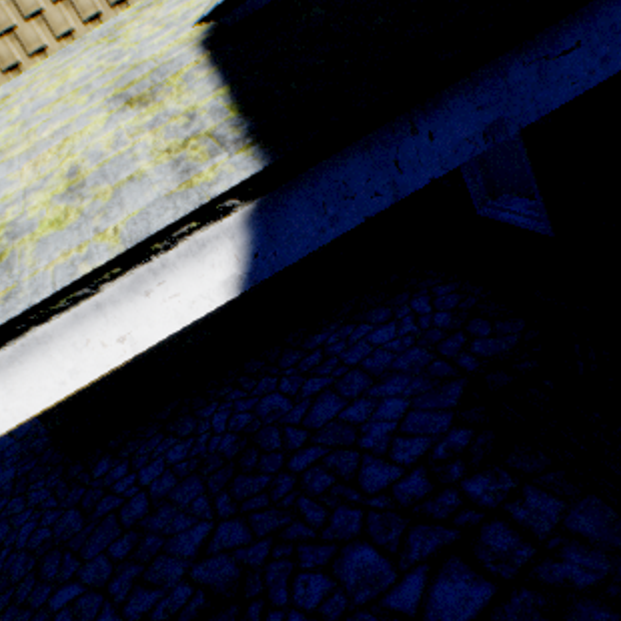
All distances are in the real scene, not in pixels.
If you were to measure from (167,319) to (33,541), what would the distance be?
5.44 m

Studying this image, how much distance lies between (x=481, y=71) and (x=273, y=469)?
4.24 metres

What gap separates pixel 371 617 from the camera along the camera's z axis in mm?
4050

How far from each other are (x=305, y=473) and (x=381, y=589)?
4.81 ft

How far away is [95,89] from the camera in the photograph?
4047 millimetres

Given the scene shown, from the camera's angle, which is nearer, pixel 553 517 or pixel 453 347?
pixel 553 517

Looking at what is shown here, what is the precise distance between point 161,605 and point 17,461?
4462 millimetres

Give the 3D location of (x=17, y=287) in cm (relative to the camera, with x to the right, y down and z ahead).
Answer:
(-102, -8, 209)

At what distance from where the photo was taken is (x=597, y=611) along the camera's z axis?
3.59 m

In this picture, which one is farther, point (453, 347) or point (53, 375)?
point (453, 347)

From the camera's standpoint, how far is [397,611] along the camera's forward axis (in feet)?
13.2

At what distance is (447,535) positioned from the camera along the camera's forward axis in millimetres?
4381

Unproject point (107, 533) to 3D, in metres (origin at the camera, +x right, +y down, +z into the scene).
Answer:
(-2.00, 2.19, 5.95)

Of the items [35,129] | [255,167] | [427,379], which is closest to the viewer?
[255,167]

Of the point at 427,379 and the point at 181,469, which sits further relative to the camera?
the point at 181,469

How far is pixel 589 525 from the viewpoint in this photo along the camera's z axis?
4.05 m

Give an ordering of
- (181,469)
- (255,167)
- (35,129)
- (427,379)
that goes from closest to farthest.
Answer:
(255,167)
(35,129)
(427,379)
(181,469)

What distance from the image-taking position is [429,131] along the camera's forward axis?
89.4 inches

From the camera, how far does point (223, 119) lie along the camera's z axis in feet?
8.36

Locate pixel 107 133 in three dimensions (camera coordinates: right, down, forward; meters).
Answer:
(-1.03, -0.88, 3.11)

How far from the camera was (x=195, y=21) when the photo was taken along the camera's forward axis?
4319 mm

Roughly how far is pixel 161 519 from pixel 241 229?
14.5 ft

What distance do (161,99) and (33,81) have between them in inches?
119
